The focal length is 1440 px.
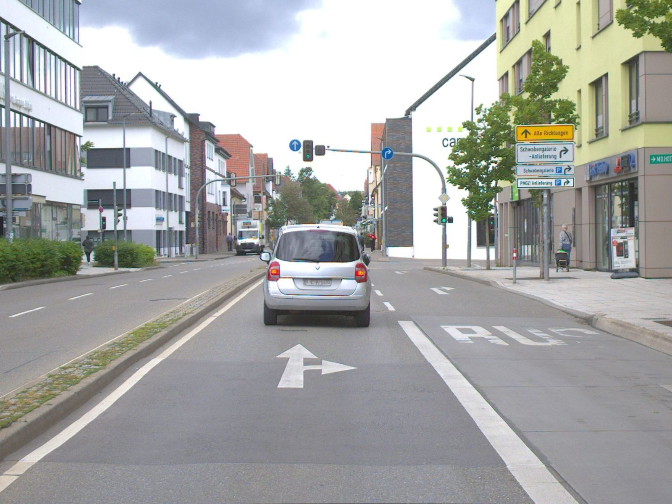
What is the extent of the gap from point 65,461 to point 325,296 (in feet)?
39.4

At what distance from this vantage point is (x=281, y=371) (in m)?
15.3

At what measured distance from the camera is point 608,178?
45.3 m

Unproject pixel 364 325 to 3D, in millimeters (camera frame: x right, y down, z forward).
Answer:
(450, 1156, 22782)

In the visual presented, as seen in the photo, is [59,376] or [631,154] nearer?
[59,376]

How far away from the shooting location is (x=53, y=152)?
69096mm

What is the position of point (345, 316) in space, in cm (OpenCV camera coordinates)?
(14, 98, 2209)

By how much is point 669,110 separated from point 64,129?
4032 cm

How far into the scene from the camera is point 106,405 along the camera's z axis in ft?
40.4

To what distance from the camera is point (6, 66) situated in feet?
191

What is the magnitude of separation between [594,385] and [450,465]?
4983 millimetres

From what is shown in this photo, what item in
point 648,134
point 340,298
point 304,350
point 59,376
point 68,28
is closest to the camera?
point 59,376

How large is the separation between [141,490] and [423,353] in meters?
9.29

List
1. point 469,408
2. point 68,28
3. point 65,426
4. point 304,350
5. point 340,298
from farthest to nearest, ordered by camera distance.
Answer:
point 68,28
point 340,298
point 304,350
point 469,408
point 65,426

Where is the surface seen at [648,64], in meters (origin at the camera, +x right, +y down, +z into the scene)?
(8.82, -5.25, 40.44)

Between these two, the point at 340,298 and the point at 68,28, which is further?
the point at 68,28

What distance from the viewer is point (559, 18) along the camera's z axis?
5629cm

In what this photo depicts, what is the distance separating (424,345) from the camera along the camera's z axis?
63.1ft

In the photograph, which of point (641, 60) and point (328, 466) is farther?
point (641, 60)

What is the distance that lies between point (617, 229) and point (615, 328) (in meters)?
25.6

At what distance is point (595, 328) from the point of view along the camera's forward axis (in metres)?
22.6

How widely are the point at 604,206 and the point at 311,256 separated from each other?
1074 inches

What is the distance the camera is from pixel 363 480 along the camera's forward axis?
29.1ft
